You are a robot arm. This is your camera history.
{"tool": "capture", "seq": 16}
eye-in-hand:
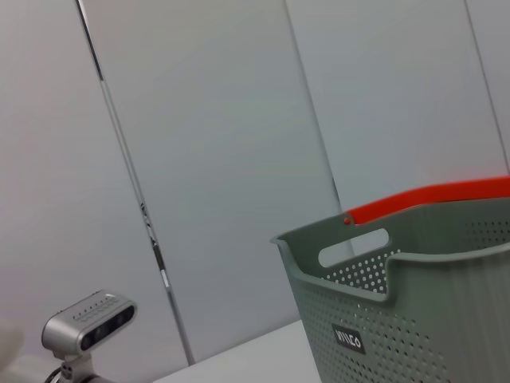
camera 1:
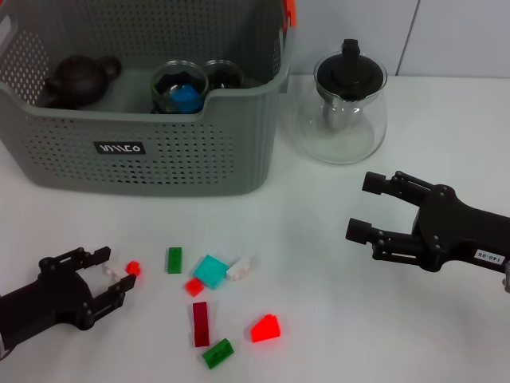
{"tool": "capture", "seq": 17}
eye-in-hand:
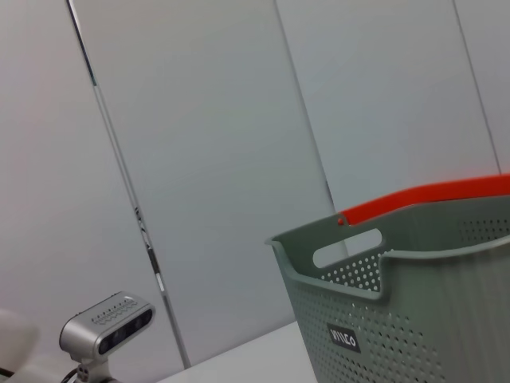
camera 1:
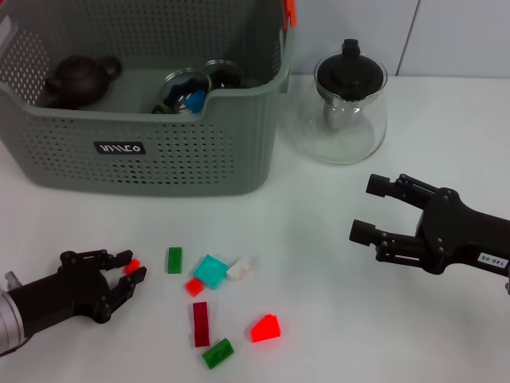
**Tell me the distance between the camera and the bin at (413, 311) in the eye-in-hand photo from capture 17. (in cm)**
35.5 cm

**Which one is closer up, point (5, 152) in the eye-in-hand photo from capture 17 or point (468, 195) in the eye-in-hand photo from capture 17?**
point (468, 195) in the eye-in-hand photo from capture 17

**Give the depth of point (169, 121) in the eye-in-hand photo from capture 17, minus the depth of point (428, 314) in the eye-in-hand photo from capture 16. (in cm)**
54.1 cm

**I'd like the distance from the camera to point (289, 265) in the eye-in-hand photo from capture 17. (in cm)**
56.6 cm

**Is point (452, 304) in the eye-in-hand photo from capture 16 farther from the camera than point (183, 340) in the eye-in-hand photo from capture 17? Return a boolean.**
false

